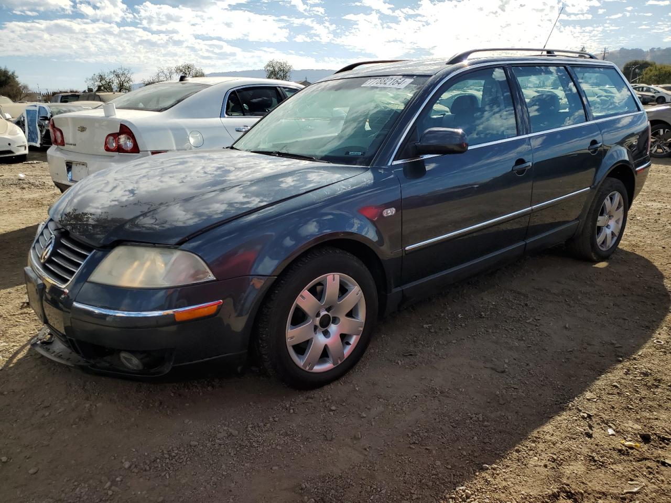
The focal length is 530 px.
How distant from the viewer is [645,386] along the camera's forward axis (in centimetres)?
285

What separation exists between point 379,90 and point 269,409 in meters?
2.04

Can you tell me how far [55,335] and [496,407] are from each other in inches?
86.3

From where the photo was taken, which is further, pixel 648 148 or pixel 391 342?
pixel 648 148

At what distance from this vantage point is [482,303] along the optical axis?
390cm

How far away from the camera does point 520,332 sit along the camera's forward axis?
11.4 ft

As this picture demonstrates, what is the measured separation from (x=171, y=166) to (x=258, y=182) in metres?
0.72

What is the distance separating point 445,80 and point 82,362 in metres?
2.55

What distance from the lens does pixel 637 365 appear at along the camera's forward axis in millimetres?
3057

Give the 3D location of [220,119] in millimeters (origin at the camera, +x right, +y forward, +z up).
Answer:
(-1257, 5820, 1447)

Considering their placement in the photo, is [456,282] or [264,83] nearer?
[456,282]

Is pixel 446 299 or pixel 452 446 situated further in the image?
pixel 446 299

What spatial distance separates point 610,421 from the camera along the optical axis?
2.56 m

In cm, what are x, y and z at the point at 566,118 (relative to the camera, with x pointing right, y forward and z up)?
(175, 404, 101)

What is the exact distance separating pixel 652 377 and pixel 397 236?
1.61 meters

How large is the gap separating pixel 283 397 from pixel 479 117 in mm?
2137

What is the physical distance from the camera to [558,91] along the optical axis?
406 centimetres

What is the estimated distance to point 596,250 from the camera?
4602 millimetres

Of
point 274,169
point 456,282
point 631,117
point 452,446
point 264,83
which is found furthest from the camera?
point 264,83

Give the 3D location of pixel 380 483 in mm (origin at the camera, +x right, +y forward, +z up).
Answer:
(185, 2172, -948)

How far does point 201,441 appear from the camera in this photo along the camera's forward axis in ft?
7.98

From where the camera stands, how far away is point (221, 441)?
2430 mm

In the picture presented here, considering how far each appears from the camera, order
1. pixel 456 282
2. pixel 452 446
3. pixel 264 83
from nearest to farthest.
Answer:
pixel 452 446 → pixel 456 282 → pixel 264 83
